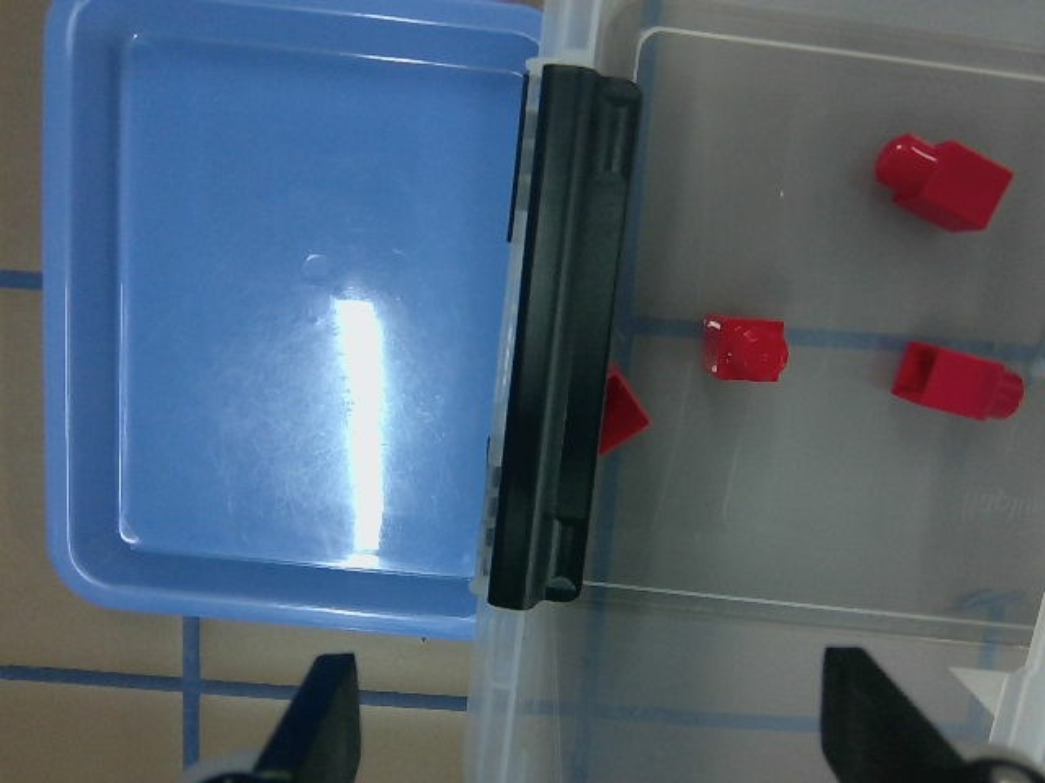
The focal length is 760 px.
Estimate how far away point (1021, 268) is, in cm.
41.3
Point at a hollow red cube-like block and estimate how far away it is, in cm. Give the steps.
Pixel: (952, 186)
Edges: (881, 150), (997, 208)
Apparent size = √((997 - 881)² + (208 - 150)²) = 130 px
True size ≈ 6.3 cm
Depth = focal length · true size / apparent size = 760 · 6.3 / 130 = 36.8 cm
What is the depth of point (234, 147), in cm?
40.5
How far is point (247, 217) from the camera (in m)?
0.41
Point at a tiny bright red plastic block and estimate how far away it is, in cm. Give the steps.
Pixel: (745, 349)
Edges: (746, 318), (746, 379)
Apparent size = 379 - 318 = 61 px
True size ≈ 3.1 cm
Depth = focal length · true size / apparent size = 760 · 3.1 / 61 = 38.6 cm
